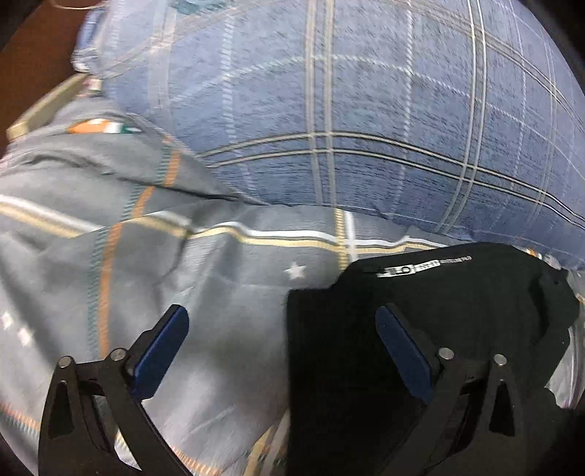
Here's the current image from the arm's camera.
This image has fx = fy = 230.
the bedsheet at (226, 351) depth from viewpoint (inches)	5.6
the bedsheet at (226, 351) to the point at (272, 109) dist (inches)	7.9
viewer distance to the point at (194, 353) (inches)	5.4
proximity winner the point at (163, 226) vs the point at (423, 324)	point at (423, 324)
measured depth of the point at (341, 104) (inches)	6.6
